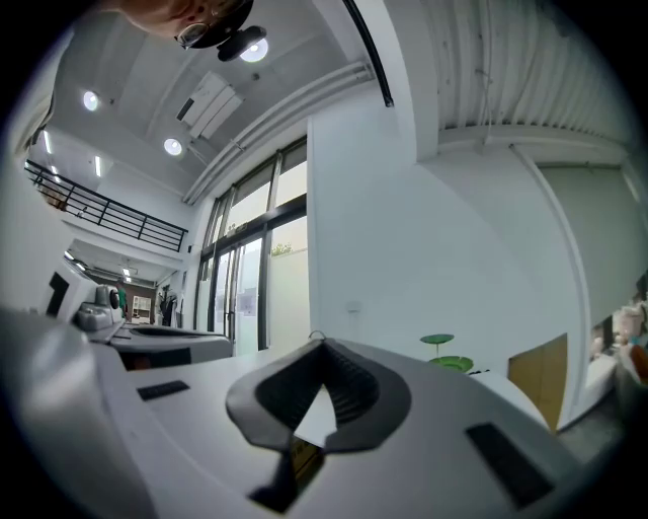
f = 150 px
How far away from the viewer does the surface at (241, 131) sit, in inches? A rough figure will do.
Depth: 109 in.
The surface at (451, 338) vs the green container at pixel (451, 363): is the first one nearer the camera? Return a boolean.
False
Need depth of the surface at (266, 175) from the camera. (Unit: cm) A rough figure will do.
Its depth is about 297 cm.
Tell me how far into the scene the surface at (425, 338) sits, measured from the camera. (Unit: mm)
671 mm, roughly.
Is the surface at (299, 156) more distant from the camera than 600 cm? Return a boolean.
False
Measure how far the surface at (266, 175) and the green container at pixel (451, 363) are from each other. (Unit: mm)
Estimated: 3874 mm.
